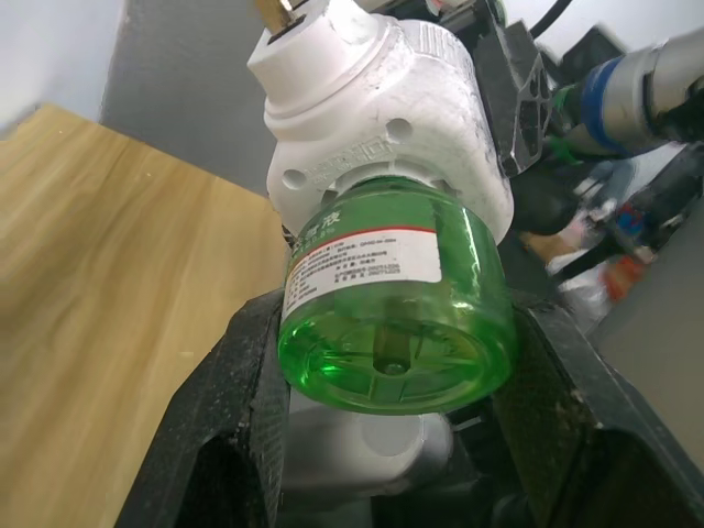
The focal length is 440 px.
<question>What does the green bottle measure across in inches? Leave out the unit.</question>
<answer>1.5</answer>
<question>Please report the distance between the lens and the green bottle. Give it in inches. Leave out the unit.</question>
<answer>2.5</answer>
